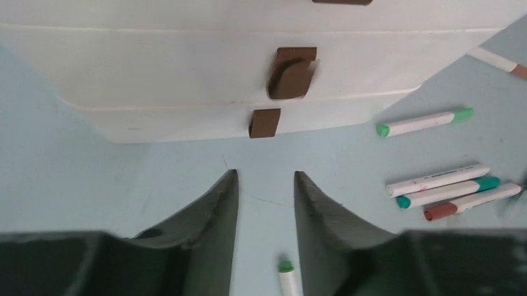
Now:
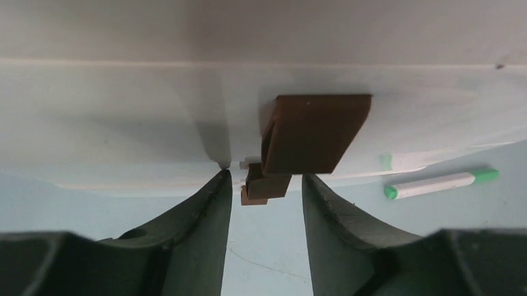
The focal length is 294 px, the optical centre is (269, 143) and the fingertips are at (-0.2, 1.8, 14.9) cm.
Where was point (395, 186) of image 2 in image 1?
[387, 124]
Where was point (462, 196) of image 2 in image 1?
[444, 132]
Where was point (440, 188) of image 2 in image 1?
[425, 126]
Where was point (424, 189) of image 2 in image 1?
[412, 127]
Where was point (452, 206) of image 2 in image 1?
[436, 142]
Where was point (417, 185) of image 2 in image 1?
[405, 123]
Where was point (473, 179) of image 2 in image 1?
[452, 116]
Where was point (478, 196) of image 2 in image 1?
[457, 132]
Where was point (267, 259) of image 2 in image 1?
[275, 195]
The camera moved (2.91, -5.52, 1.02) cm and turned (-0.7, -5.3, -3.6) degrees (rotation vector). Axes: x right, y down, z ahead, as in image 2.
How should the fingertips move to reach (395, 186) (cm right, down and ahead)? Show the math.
Match in image 1: (387, 124)
Lens distortion: small
Without the rotation = (387, 124) rotated by (0.7, 5.3, 3.6) degrees = (421, 128)
Disparity in y = 128 - 186 = -58 px
Pixels from centre = 128 - 143 = -15 px
Depth = (focal length · move down - pixels from centre · move ahead) / disparity = (294 · (-5.52) - (-15) · 1.02) / (-58) = (-1622.88 - (-15.3)) / (-58) = -1607.58 / (-58) = 27.7 cm
Right of the camera = (x - centre x) · depth / focal length = (395 - 269) · 27.7 / 294 = 11.9 cm
Down from the camera = (y - centre y) · depth / focal length = (186 - 143) · 27.7 / 294 = 4.1 cm
Offset = (right, down, depth) - fingertips = (11.9, 4.1, 27.7) - (-0.2, 1.8, 14.9) = (12.1, 2.3, 12.8) cm
If I closed now, would that point be between the fingertips? no
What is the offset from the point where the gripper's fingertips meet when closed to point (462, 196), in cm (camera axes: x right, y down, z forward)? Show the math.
Match in image 1: (444, 132)
Lens distortion: small
Without the rotation = (444, 132) rotated by (0.7, 5.3, 3.6) degrees = (484, 140)
Disparity in y = 140 - 196 = -56 px
Pixels from centre = 140 - 143 = -3 px
Depth = (focal length · move down - pixels from centre · move ahead) / disparity = (294 · (-5.52) - (-3) · 1.02) / (-56) = (-1622.88 - (-3.06)) / (-56) = -1619.82 / (-56) = 28.9 cm
Right of the camera ≈ 19.2 cm
Down from the camera ≈ 5.2 cm
Offset = (right, down, depth) - fingertips = (19.2, 5.2, 28.9) - (-0.2, 1.8, 14.9) = (19.4, 3.4, 14.0) cm
If I closed now, would that point be between the fingertips? no
